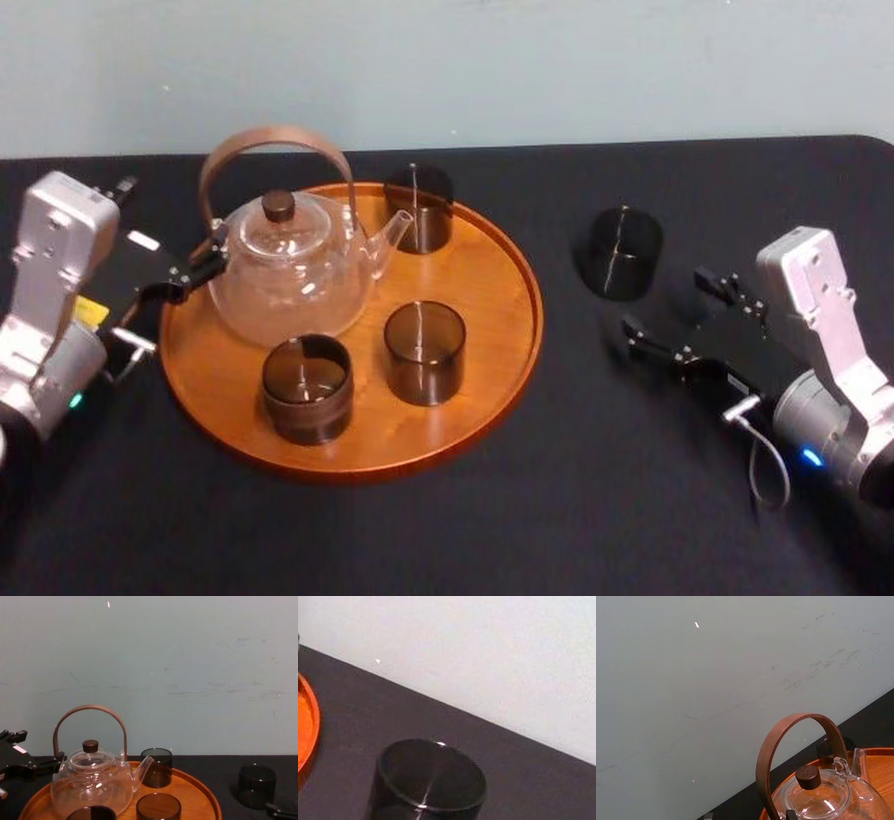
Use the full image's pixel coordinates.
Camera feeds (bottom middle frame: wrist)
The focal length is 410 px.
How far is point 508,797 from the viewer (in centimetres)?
32.9

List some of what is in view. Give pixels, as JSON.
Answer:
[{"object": "glass", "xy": [423, 807]}]

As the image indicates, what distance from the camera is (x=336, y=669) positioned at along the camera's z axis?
1.481ft

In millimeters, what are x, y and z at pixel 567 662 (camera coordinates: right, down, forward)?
(107, -39, 395)

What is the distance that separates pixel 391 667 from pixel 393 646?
0.077 ft

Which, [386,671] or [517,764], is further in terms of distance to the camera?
[386,671]

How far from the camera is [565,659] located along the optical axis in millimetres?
395

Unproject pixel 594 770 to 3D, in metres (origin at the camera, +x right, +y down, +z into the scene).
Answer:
(0.136, 0.060, 0.400)

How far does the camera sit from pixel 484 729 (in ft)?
1.37

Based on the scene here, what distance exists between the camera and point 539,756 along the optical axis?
398mm

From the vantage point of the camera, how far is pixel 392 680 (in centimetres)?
46.5

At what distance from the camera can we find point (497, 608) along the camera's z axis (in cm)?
40.0

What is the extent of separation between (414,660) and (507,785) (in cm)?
17.7

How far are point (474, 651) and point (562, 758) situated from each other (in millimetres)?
133

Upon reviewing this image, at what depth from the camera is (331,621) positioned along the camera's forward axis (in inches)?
18.37

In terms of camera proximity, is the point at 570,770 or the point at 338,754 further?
the point at 570,770

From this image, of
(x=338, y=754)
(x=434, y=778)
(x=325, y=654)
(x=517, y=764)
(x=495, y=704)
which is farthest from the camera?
(x=325, y=654)

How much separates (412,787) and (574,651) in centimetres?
20.5
